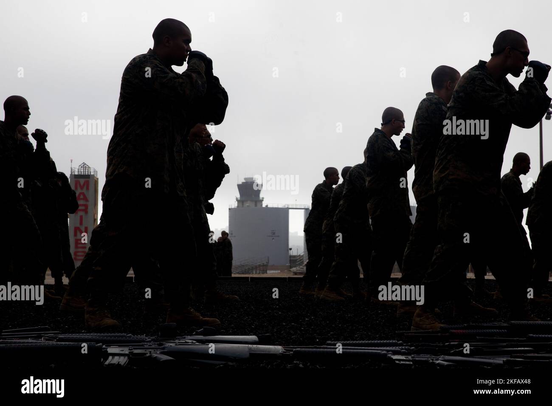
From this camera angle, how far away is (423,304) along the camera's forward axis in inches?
167

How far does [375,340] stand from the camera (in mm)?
3617

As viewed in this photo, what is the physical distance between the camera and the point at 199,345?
9.43 ft

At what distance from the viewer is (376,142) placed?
678 centimetres

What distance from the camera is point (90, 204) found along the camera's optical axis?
130ft

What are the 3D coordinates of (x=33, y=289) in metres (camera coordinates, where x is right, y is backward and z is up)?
(-2.83, -6.45, -1.01)

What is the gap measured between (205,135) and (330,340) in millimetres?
4553

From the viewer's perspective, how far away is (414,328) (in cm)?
423

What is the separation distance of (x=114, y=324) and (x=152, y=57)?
2041mm

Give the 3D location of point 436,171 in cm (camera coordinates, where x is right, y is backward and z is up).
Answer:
(129, -445, 25)

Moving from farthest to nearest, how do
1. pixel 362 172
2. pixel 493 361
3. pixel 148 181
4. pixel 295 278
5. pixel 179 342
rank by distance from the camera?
pixel 295 278 > pixel 362 172 > pixel 148 181 > pixel 179 342 > pixel 493 361

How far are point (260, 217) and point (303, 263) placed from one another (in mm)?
7333

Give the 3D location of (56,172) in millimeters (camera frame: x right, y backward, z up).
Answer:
(-3240, -8180, 455)

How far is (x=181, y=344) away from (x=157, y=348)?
20 cm

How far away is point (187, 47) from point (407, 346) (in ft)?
9.39

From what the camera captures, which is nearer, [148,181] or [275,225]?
[148,181]

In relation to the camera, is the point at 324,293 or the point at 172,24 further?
the point at 324,293

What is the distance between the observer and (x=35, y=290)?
21.2ft

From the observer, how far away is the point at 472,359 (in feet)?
8.53

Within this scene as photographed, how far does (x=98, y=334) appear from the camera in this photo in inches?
136

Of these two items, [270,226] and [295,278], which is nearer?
[295,278]
